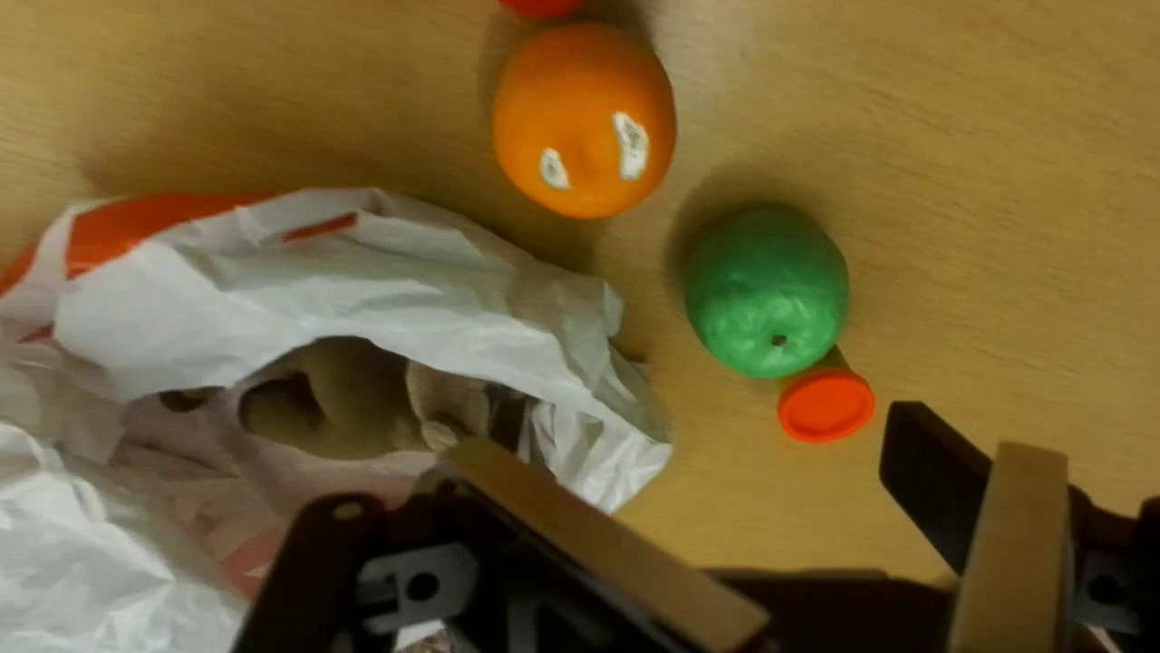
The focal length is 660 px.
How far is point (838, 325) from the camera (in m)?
0.305
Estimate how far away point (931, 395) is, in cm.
43.5
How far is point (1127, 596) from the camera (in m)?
0.113
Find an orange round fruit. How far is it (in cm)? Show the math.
Position in the image: (585, 112)
Edge pixels: (493, 121), (675, 121)
Size in the image = 675 - 493 = 182 px
Physical size: about 7.1 cm
Depth = focal length * physical size / size in the image = 660 * 7.1 / 182 = 25.7 cm
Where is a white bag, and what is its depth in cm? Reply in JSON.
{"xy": [170, 288], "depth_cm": 26.8}
